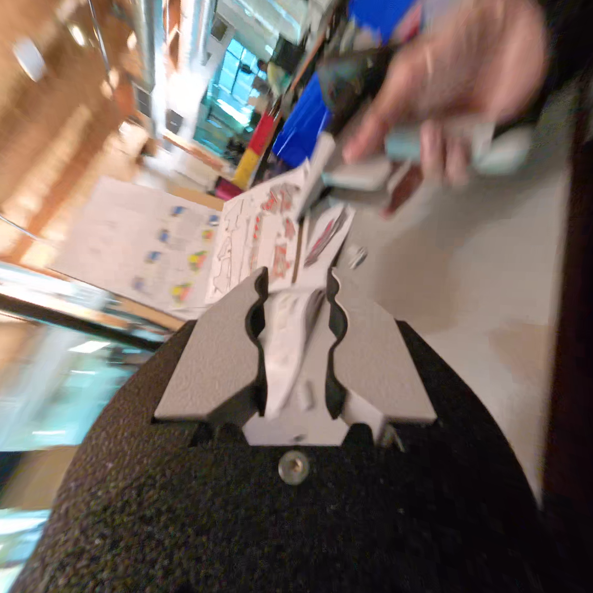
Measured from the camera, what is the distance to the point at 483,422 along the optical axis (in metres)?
0.062

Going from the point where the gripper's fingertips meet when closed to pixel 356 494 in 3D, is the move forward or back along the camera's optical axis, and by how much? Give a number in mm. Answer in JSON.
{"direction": "back", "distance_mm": 106}

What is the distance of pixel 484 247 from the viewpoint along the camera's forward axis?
0.195 metres

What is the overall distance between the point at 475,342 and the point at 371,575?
0.583 ft

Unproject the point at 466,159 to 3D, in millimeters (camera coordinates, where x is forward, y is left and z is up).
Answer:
(171, -117, 94)

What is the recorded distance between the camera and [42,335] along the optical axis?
4.210m

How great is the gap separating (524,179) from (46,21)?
4619 mm

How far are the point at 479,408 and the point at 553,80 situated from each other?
218mm

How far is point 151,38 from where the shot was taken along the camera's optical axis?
3651 millimetres

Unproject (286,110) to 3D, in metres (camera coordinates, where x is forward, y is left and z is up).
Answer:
(4.737, 0.197, 3.549)

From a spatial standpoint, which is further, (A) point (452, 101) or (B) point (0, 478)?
(B) point (0, 478)

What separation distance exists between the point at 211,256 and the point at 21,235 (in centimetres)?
530.2

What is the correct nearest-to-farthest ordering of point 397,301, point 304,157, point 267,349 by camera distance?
point 397,301, point 267,349, point 304,157

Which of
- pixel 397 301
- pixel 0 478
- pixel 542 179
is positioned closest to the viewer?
pixel 542 179

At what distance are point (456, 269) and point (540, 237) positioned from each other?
0.054 m

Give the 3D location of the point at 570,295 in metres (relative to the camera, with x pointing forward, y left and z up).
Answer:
(0.142, -0.157, 0.001)

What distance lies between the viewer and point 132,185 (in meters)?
0.659

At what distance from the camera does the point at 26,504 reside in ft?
4.399

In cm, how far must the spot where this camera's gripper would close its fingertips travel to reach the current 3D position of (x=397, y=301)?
14.0

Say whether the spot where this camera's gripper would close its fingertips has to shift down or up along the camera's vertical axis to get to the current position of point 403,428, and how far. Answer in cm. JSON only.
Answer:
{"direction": "down", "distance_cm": 4.7}

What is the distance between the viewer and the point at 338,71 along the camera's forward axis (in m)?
0.232

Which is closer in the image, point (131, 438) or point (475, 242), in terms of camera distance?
point (131, 438)

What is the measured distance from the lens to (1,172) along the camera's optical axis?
3.246 meters

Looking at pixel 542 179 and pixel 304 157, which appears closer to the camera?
pixel 542 179

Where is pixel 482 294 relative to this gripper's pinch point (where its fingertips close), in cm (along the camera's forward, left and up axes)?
(3.0, -13.7, -1.3)

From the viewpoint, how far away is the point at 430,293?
220 millimetres

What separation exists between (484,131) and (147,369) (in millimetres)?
230
